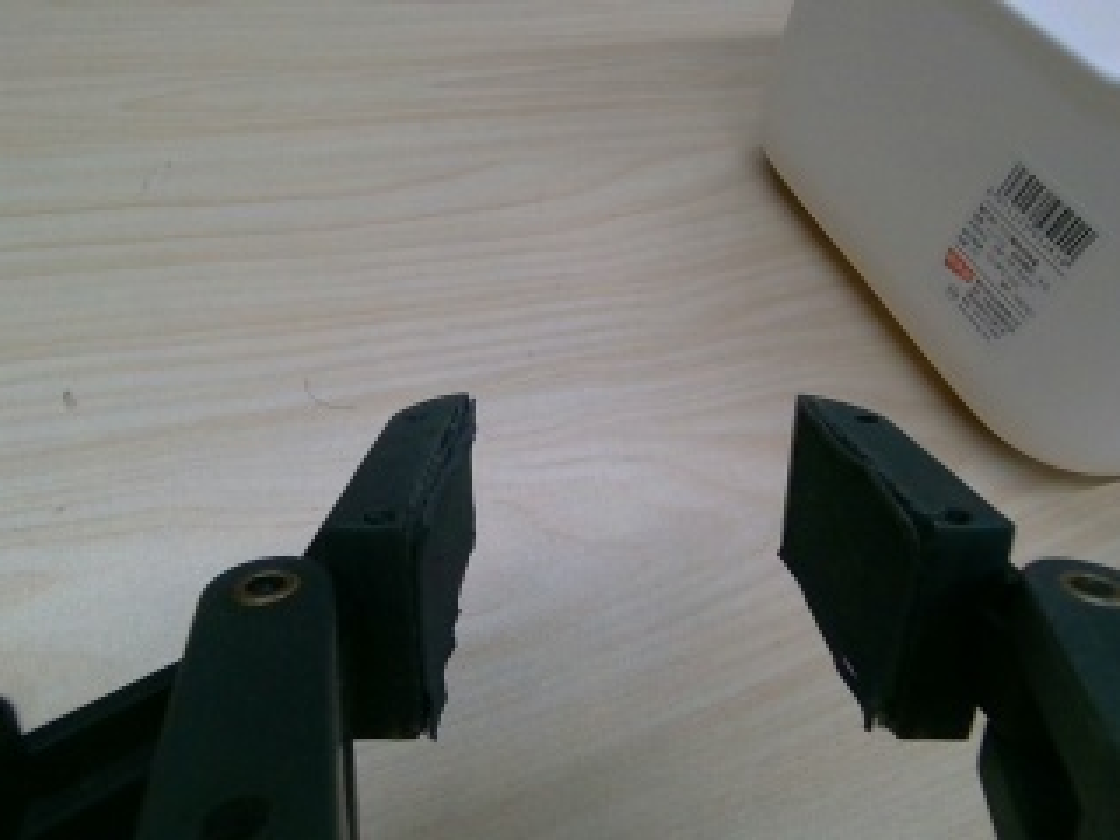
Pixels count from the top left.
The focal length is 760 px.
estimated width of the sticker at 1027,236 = 33 mm
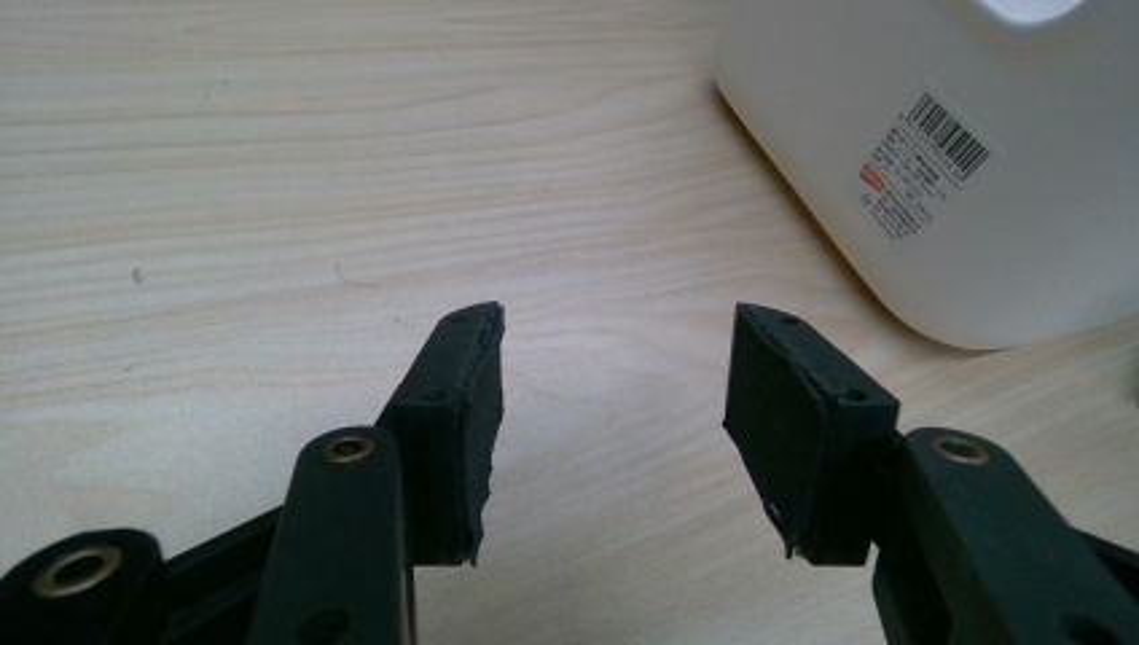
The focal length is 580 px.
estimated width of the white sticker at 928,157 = 33 mm
